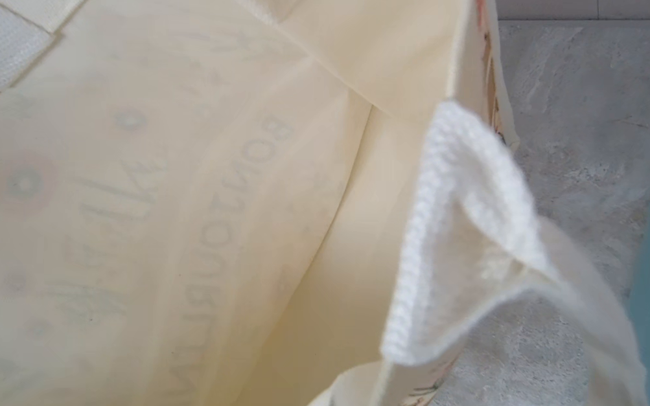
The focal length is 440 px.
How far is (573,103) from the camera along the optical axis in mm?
400

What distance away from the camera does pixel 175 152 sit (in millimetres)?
248

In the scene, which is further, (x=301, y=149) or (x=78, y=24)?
(x=301, y=149)

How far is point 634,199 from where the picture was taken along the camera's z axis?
344 mm

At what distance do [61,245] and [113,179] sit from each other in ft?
0.134

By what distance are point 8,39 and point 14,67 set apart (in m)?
0.012

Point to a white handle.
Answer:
[474,237]

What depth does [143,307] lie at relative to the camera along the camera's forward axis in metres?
0.259

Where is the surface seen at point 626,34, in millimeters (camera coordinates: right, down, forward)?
(287, -149, 395)

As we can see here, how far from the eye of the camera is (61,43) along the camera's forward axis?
194 millimetres

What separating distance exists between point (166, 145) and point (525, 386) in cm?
30.7

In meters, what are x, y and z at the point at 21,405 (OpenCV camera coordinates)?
(-0.152, 0.094, 0.230)

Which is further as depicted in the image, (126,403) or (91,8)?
(126,403)

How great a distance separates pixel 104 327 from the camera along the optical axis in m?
0.251

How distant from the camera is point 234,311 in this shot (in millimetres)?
284

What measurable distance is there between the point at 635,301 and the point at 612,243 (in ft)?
0.145

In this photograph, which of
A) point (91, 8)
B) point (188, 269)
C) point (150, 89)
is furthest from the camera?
point (188, 269)

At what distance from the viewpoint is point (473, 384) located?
362mm
